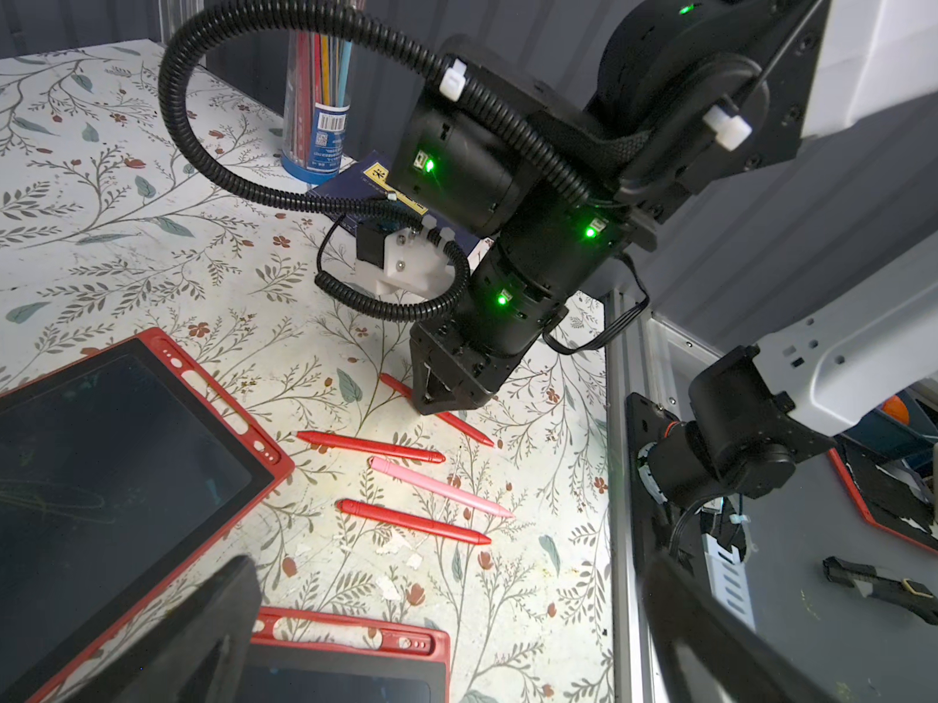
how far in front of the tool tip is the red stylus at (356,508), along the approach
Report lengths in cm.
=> 13 centimetres.
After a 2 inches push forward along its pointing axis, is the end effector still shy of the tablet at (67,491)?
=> Yes
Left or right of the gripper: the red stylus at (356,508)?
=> Hmm, left.
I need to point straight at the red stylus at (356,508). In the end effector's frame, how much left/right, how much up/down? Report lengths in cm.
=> Go 6 centimetres left and 12 centimetres down.
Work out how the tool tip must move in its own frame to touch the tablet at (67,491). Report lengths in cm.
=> Shift 20 centimetres left, 7 centimetres down and 9 centimetres forward.
